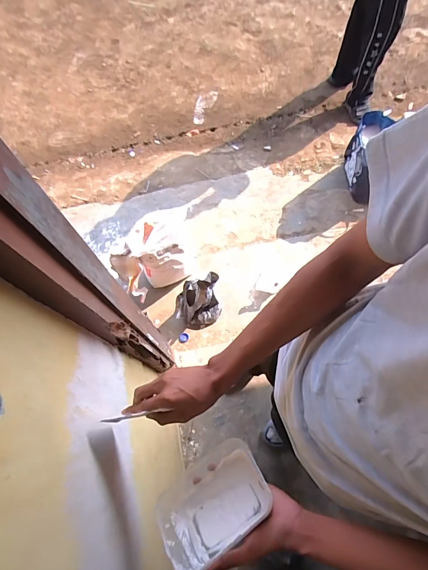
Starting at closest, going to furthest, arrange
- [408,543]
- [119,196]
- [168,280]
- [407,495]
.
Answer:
[407,495]
[408,543]
[168,280]
[119,196]

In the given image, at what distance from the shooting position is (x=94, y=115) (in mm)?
1971

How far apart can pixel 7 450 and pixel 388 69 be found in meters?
2.61

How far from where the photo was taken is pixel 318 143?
6.287 feet

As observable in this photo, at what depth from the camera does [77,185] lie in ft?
6.03

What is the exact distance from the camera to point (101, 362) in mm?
586

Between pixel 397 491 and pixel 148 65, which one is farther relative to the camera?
pixel 148 65

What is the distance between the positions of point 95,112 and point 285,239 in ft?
4.45

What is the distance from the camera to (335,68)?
2.02 metres

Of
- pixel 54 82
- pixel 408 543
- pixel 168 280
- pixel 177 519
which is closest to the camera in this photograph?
pixel 408 543

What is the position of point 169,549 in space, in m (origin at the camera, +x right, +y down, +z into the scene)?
(-0.062, 0.370, 0.438)

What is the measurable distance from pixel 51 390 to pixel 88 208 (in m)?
1.52

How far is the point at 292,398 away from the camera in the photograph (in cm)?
46.7

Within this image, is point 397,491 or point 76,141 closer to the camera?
point 397,491

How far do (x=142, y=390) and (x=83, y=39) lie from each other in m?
2.46

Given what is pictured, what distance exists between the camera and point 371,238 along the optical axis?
34.5cm

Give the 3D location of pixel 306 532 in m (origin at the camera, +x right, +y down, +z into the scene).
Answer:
(0.120, 0.324, 0.419)

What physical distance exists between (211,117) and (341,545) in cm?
208.0

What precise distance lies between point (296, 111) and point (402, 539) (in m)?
2.12

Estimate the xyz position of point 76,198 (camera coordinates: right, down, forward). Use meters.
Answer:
(-0.760, -0.471, 1.802)

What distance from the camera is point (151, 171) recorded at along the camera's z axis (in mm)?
1859

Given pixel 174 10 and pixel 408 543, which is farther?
pixel 174 10

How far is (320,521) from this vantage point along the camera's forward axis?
42.6 centimetres
